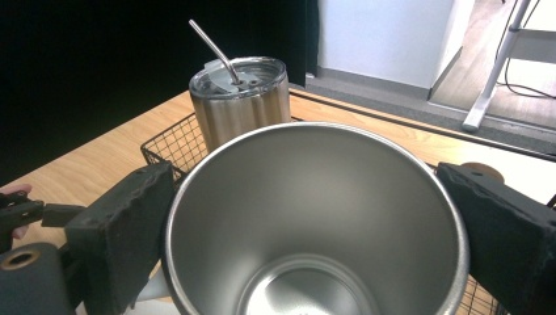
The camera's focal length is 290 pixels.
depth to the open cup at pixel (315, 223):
115 mm.
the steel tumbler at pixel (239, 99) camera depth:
222 mm.
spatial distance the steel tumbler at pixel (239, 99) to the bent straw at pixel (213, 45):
61 mm.
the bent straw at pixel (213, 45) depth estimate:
244 mm.
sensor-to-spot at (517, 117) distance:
1455 mm.
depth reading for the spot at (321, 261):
118 mm.
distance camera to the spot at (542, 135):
1347 mm.
